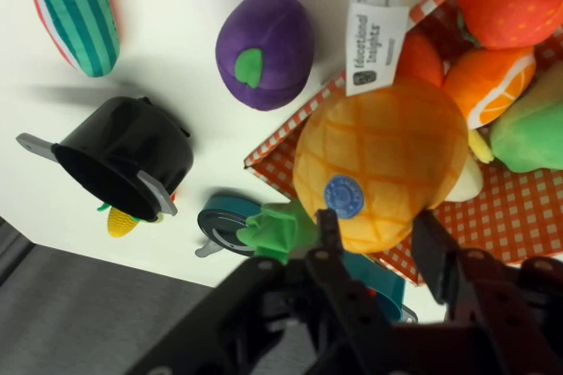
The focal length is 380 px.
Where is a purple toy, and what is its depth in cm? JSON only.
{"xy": [265, 46], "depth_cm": 21.4}
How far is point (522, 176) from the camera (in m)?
0.283
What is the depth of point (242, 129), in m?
0.390
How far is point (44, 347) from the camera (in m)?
1.372
